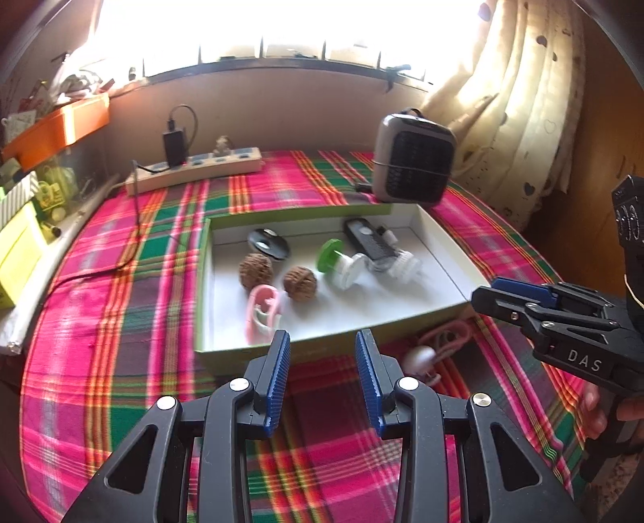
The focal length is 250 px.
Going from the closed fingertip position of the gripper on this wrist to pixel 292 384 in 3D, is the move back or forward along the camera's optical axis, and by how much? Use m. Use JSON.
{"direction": "forward", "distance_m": 0.023}

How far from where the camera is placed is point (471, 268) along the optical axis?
210 millimetres

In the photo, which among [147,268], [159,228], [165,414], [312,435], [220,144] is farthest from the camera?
[220,144]

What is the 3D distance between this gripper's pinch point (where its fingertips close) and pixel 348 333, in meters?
0.022

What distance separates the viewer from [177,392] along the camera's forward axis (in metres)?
0.135

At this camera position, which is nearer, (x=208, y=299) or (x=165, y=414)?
(x=165, y=414)

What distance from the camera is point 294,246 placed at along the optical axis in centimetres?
25.1

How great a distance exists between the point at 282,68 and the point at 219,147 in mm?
241

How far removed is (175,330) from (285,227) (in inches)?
5.79

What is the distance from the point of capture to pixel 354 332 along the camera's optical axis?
0.148 m

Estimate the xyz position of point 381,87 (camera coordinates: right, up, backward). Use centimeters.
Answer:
(14.4, 44.6, -46.1)

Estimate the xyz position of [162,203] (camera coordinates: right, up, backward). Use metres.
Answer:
(-0.239, 0.105, -0.306)

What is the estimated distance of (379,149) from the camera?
0.969 ft

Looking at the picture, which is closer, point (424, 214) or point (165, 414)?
point (165, 414)

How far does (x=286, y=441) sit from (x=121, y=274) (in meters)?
0.228

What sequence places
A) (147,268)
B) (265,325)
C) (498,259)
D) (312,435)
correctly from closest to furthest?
(312,435), (265,325), (147,268), (498,259)

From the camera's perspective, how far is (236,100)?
419mm

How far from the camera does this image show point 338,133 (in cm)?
52.6

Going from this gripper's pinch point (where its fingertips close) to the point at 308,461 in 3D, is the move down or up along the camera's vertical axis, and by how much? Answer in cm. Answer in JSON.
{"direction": "down", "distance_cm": 7.7}

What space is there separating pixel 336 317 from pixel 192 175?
343 mm

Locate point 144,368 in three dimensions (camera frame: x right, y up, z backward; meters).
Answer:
(-0.133, -0.071, -0.141)

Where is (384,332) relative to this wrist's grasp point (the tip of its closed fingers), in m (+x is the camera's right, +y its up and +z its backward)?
(0.042, -0.004, -0.028)

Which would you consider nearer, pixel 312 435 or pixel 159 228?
pixel 312 435

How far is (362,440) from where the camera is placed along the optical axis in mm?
129

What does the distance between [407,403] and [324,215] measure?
213 mm

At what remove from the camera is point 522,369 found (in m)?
0.165

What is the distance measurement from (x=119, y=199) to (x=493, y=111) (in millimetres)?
877
